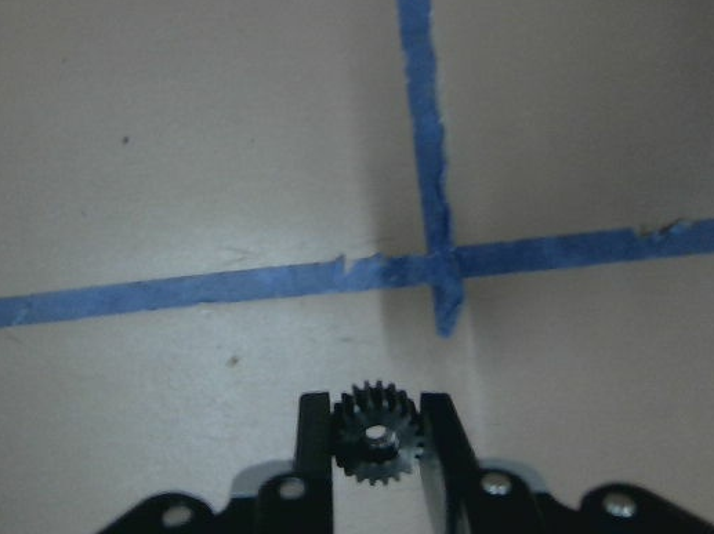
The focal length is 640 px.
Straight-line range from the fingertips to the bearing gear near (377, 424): 1.5 centimeters.
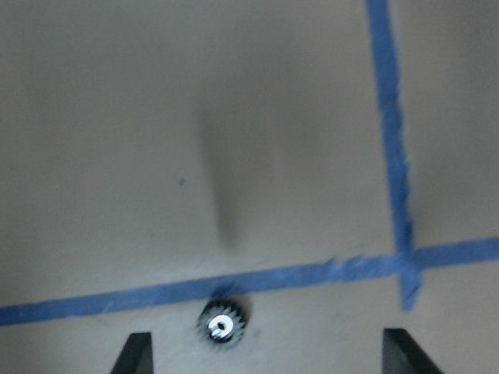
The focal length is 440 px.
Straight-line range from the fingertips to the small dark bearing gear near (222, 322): 5.2 centimeters.
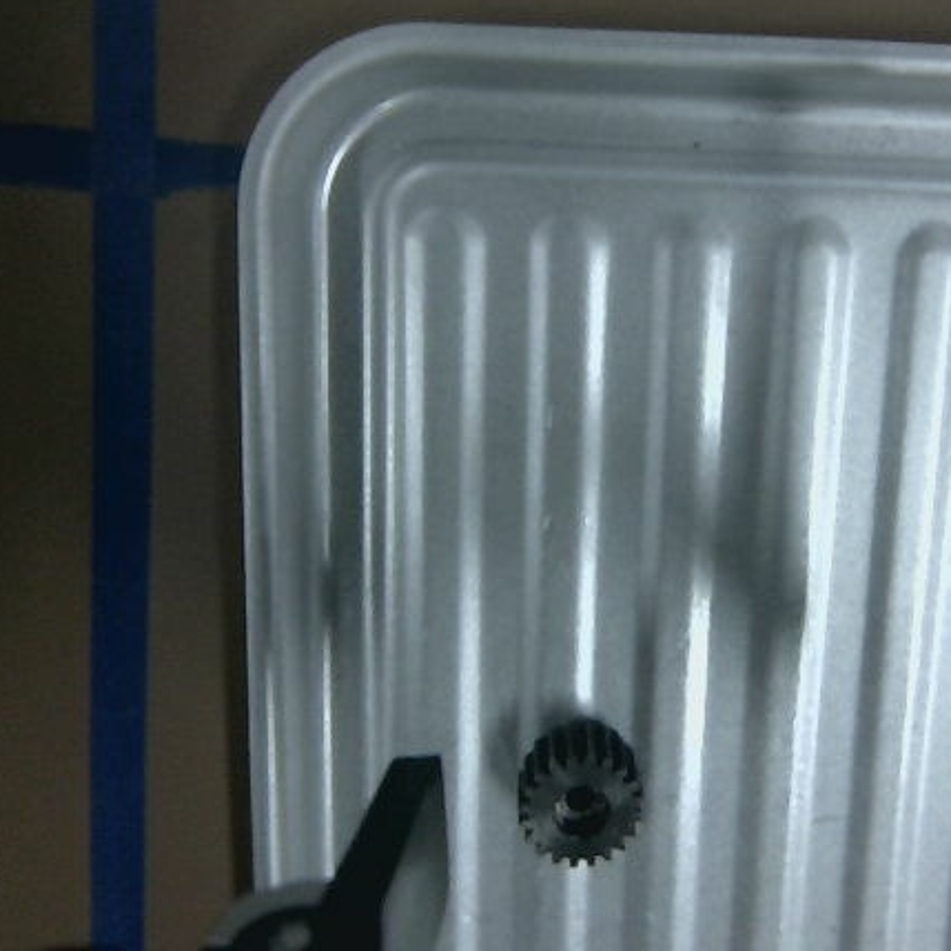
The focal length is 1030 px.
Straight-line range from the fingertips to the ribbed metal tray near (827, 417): 6.5 centimeters.
